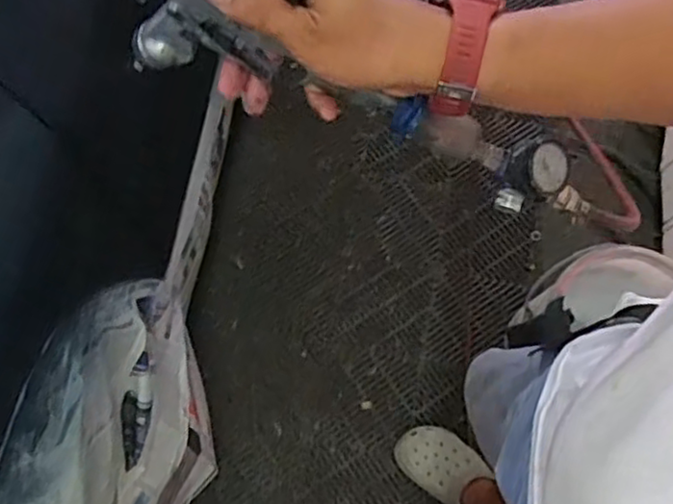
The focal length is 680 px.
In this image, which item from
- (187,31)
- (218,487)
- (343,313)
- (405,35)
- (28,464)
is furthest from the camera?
(343,313)

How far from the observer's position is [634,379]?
0.375 m

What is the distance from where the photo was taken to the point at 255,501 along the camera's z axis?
4.423ft

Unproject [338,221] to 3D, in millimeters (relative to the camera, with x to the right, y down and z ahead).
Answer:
(4, -67, 1515)

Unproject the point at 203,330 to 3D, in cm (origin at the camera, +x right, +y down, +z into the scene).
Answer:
(-27.6, 16.3, 141.6)

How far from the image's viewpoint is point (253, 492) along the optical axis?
1.350 meters

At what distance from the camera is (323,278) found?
1.511 metres

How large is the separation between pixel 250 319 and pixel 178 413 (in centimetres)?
41.1

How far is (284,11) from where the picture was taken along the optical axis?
1.235ft

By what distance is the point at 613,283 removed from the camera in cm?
126.9

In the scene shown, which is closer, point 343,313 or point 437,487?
point 437,487

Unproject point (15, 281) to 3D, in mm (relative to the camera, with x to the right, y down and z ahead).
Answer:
(-301, 28, 639)

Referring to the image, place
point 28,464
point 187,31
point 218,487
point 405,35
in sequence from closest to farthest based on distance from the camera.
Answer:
point 405,35 < point 187,31 < point 28,464 < point 218,487

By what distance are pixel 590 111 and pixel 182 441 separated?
852 millimetres

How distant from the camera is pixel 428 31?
1.274 ft

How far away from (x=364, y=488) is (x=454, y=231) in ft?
1.898

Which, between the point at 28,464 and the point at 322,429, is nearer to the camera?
the point at 28,464

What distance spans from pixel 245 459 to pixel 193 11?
110.9 cm

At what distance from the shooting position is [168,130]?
0.910 m

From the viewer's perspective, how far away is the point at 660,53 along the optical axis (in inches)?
14.45

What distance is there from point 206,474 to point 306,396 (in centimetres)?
29.3

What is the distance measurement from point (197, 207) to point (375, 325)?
50.9 cm

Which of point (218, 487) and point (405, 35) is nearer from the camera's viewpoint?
point (405, 35)
